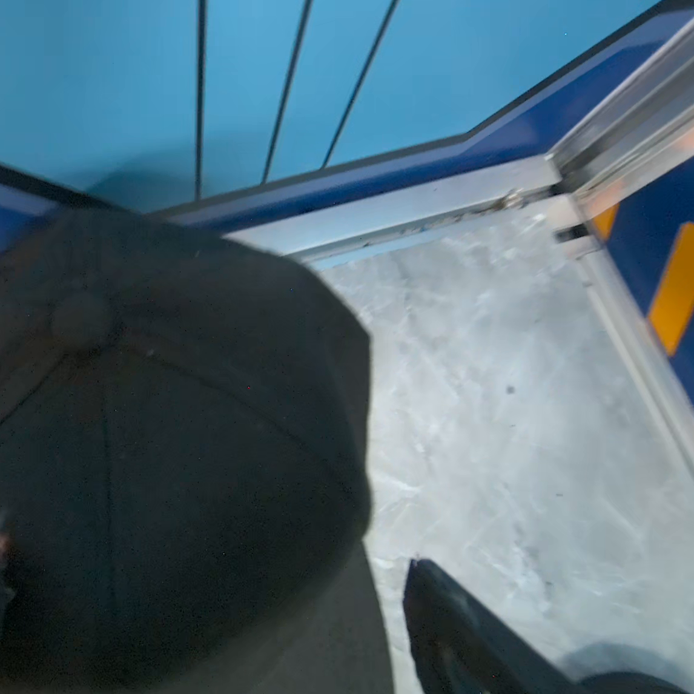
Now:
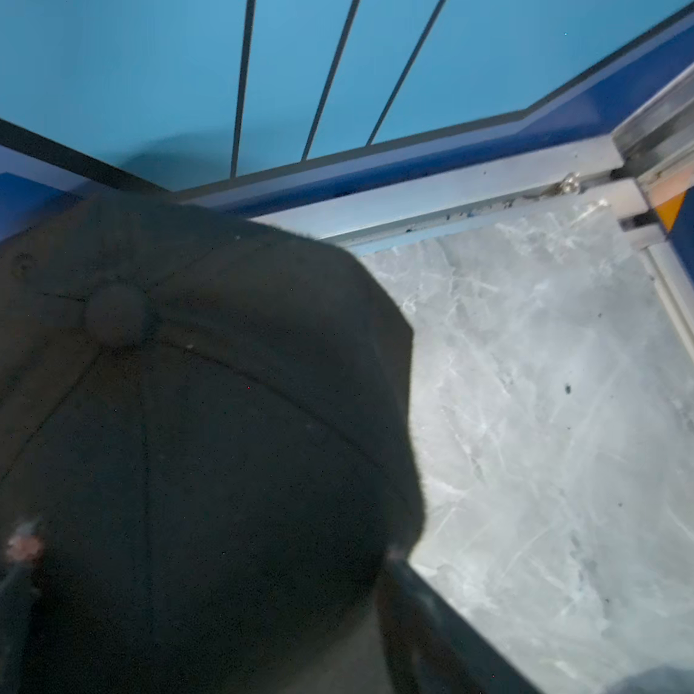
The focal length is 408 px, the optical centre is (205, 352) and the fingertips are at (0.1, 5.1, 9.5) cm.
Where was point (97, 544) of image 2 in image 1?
[63, 542]
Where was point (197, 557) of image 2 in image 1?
[152, 550]
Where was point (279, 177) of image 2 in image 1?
[242, 197]
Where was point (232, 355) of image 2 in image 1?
[189, 362]
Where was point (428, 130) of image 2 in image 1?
[380, 153]
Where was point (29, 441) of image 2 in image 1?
out of view
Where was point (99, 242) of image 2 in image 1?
[70, 254]
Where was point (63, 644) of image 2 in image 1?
[33, 633]
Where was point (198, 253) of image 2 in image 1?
[162, 265]
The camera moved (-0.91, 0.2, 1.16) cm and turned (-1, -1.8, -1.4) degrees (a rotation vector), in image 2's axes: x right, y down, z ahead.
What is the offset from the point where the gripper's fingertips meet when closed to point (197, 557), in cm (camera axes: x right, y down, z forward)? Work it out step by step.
Same point in image 1: (152, 550)
Lens distortion: small
Corrected for the turn = (152, 550) rotated by (1, 1.8, 1.4) degrees = (161, 539)
Shift in x = 161 − 197 = -36 px
Pixels from centre = 161 − 205 = -44 px
Depth = (focal length × move right − pixels from centre × move ahead) / shift = (408 × (-0.91) − (-44) × 1.16) / (-36) = (-371.28 − (-51.04)) / (-36) = -320.24 / (-36) = 8.9 cm
Right of the camera ≈ -0.2 cm
Down from the camera ≈ 4.2 cm
Offset = (right, down, depth) − fingertips = (-0.2, 4.2, 8.9) − (0.1, 5.1, 9.5) = (-0.3, -0.9, -0.6) cm
If I closed now, would that point be between the fingertips? maybe
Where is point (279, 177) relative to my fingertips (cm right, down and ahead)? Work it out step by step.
Same point in image 1: (242, 197)
Lens distortion: small
Corrected for the turn = (242, 197) rotated by (1, 1.8, 1.4) degrees = (259, 189)
Shift in x = 259 − 279 = -20 px
Pixels from centre = 259 − 205 = 54 px
Depth = (focal length × move right − pixels from centre × move ahead) / shift = (408 × (-0.91) − 54 × 1.16) / (-20) = (-371.28 − 62.64) / (-20) = -433.92 / (-20) = 21.7 cm
Right of the camera ≈ 3.9 cm
Down from the camera ≈ -8.7 cm
Offset = (right, down, depth) − fingertips = (3.9, -8.7, 21.7) − (0.1, 5.1, 9.5) = (3.8, -13.8, 12.2) cm
If I closed now, would that point be between the fingertips? no
